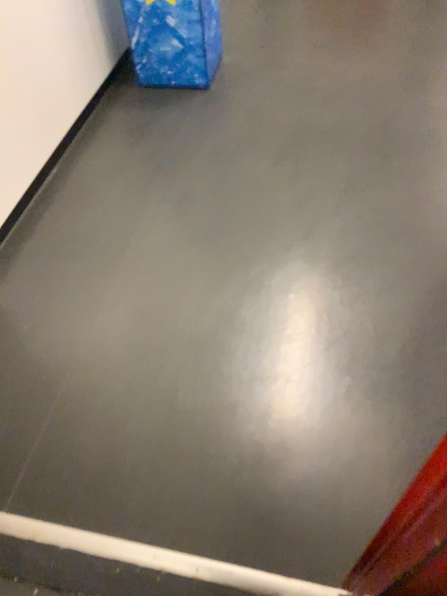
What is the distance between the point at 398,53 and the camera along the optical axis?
252 cm

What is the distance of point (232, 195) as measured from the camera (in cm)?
189

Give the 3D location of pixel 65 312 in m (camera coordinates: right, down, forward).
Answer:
(-0.50, 0.06, 1.57)

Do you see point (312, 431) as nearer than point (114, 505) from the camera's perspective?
No

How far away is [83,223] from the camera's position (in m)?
1.84

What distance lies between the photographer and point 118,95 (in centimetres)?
244

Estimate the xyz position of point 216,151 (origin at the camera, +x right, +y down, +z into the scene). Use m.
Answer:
(-0.03, -0.60, 2.08)

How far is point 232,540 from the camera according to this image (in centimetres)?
111

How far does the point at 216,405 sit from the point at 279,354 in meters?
0.24

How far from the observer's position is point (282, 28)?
9.13ft

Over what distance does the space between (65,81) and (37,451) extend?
148cm

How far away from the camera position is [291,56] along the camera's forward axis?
258 cm

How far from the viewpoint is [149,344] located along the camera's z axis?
57.7 inches

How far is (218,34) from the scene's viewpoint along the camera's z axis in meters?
2.54

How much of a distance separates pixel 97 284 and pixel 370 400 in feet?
3.06

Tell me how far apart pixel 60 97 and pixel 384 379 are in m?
1.64

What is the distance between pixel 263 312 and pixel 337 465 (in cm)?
51

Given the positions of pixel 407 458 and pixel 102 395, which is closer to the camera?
pixel 407 458

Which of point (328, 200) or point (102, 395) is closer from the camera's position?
point (102, 395)

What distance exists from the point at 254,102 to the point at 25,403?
1.68 m

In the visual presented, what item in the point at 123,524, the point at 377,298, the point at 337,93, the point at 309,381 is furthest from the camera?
the point at 337,93

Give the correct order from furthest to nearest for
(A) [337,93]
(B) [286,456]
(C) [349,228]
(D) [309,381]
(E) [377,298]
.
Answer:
(A) [337,93] > (C) [349,228] > (E) [377,298] > (D) [309,381] > (B) [286,456]

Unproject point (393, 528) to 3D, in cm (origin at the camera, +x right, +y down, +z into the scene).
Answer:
(22, 30, 62)
